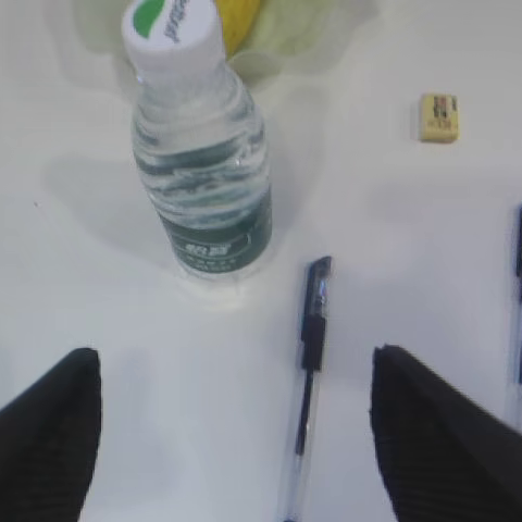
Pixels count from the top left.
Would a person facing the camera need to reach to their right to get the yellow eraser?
no
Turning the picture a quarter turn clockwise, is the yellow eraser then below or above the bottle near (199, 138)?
below
